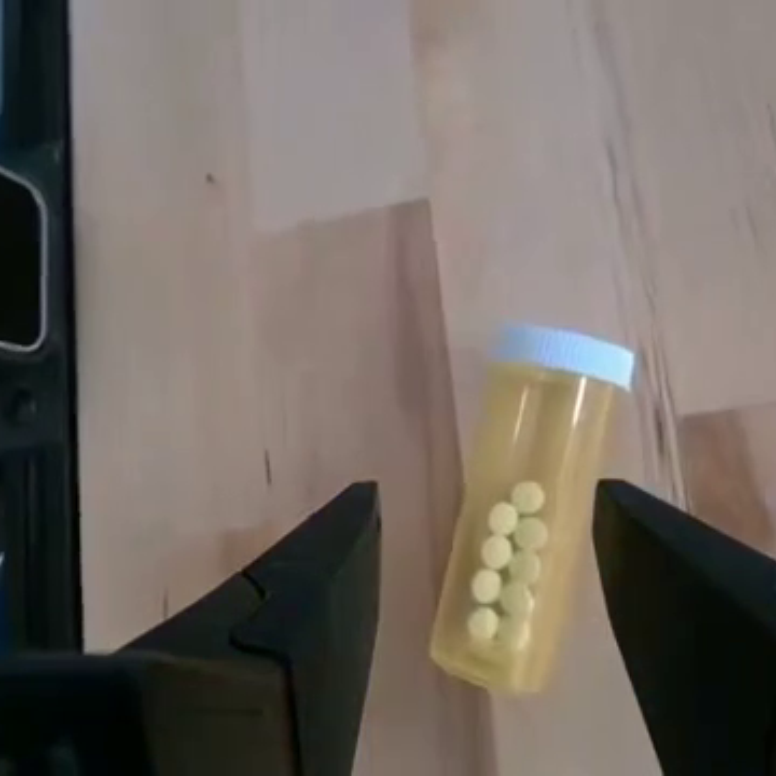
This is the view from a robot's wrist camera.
Query: I need the distance between the fingertips and the yellow medicine bottle near (524, 537).
[A] 0.7 cm
[B] 0.3 cm
[C] 3.1 cm
[D] 1.4 cm
Result: [C] 3.1 cm
